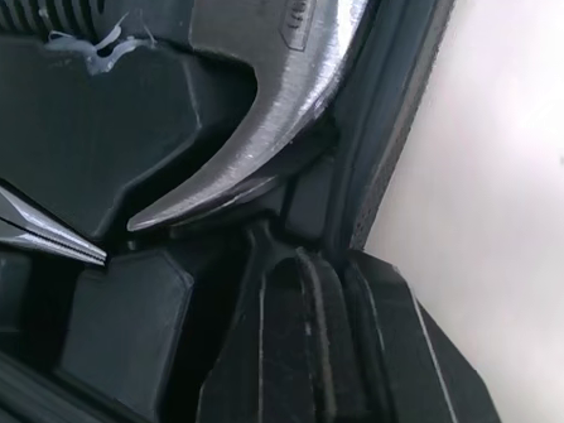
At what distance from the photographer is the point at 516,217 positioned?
0.341ft

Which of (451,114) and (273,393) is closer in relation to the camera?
(273,393)

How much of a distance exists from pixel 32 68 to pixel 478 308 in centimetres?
12.4

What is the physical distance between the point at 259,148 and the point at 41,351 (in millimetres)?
86

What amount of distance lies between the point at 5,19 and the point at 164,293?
88 mm

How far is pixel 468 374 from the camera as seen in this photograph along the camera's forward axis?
0.208 feet

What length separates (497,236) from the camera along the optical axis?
10.5cm

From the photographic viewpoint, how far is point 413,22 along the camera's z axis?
8.7 cm

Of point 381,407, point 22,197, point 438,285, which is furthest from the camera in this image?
point 22,197

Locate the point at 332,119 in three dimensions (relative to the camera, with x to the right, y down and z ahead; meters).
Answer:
(0.010, -0.018, 0.095)

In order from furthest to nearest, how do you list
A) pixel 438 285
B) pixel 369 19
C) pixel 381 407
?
pixel 438 285 → pixel 369 19 → pixel 381 407

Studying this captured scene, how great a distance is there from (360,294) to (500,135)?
0.055m

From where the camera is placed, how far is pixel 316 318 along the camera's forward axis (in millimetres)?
68

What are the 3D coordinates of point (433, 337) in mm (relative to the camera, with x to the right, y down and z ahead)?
(21, 17, 67)

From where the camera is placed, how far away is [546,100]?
103 millimetres

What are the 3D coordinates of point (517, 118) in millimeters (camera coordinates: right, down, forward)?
(50, -20, 105)

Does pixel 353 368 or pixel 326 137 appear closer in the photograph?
pixel 353 368

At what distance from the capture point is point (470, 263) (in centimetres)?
10.7

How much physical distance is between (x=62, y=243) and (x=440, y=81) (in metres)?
0.099

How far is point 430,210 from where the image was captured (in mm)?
110

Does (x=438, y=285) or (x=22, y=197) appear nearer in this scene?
(x=438, y=285)

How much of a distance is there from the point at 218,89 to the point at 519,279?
76 mm

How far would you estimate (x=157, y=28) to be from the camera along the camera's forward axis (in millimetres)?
113
